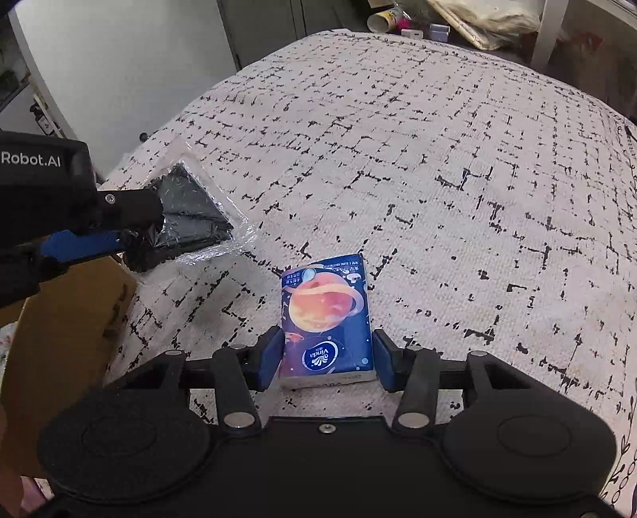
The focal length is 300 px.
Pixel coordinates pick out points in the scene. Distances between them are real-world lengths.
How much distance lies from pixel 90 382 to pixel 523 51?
3.135 feet

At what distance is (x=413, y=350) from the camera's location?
0.312 ft

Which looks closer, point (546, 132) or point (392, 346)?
point (392, 346)

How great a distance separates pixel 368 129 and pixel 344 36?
364 mm

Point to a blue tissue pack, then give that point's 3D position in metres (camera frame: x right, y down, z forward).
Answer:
[325,303], at (-0.001, 0.020, 0.142)

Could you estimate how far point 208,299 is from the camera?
20.2 cm

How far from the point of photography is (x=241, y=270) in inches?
8.23

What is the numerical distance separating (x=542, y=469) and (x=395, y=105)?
33.8 centimetres

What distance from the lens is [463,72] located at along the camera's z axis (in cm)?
33.7

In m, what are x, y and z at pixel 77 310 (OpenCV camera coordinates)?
(-0.172, 0.034, 0.149)

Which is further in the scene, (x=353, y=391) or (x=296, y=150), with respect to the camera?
(x=296, y=150)

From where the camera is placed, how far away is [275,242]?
0.699 ft

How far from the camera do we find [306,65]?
382mm

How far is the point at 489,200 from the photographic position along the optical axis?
0.199 meters

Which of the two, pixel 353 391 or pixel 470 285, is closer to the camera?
pixel 353 391

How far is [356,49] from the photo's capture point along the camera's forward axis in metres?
0.411

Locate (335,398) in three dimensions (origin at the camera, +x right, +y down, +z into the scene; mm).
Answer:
(4, 72, 145)

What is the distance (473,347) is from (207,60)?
159.6 cm
